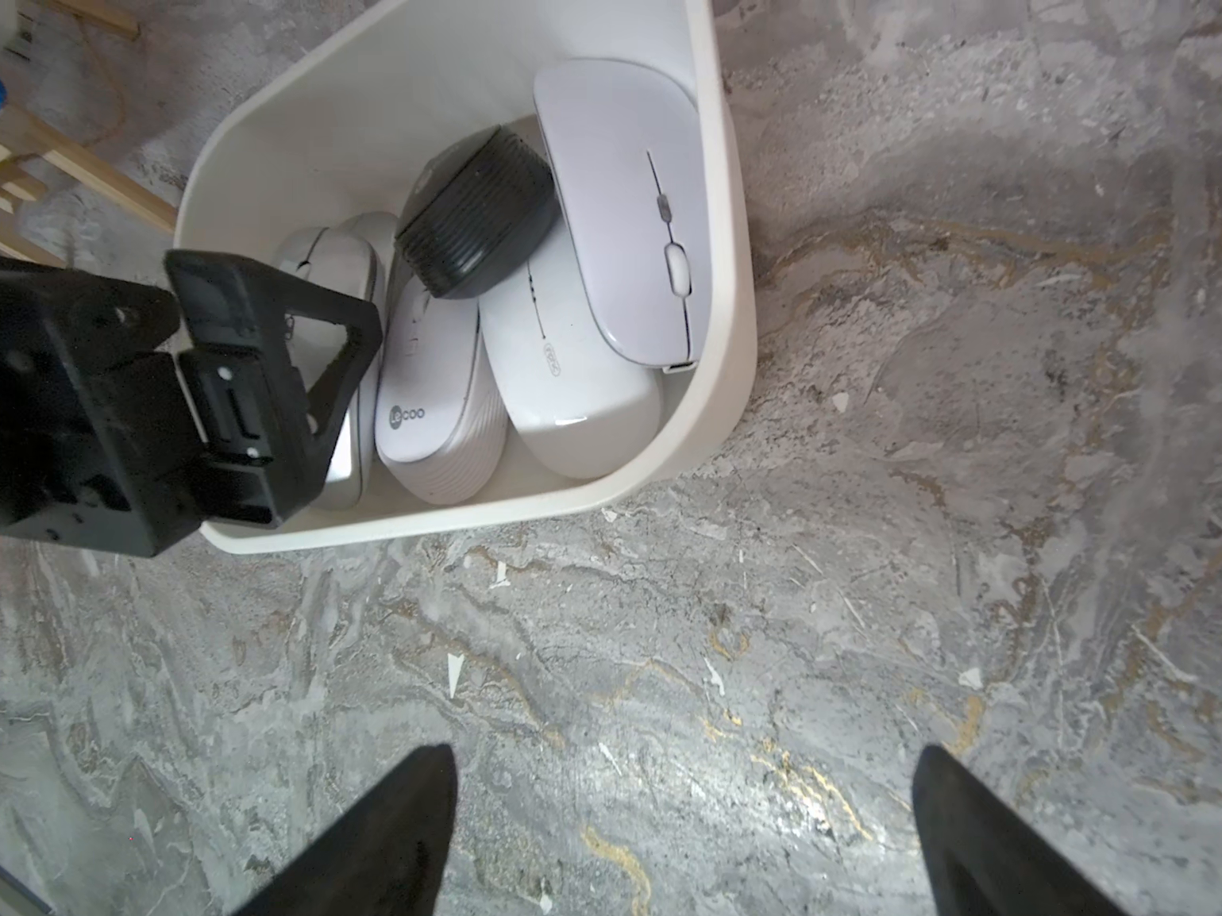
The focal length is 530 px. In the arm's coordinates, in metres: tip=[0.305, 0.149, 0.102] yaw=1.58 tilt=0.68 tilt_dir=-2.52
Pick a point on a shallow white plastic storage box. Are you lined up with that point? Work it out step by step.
Shallow white plastic storage box: pixel (319, 153)
Spot straight below the gripper: (802, 653)
Error right in the image ≈ -0.186 m
Error up in the image ≈ 0.183 m
Image right, in the arm's axes = (cos(yaw), sin(yaw)) = (cos(1.58), sin(1.58)) = (-0.009, 1.000)
Image up, in the arm's axes = (-sin(yaw), cos(yaw)) = (-1.000, -0.009)
Move = error right * image right + error up * image up = -0.186 * (-0.009, 1.000) + 0.183 * (-1.000, -0.009) = (-0.181, -0.188) m
Goal = tip + move = (0.305, 0.149) + (-0.181, -0.188) = (0.124, -0.039) m
Length of the move = sqrt((-0.181)^2 + (-0.188)^2) = 0.261 m
Lined up (within 0.02 m)? 0.261 >= 0.02, so no
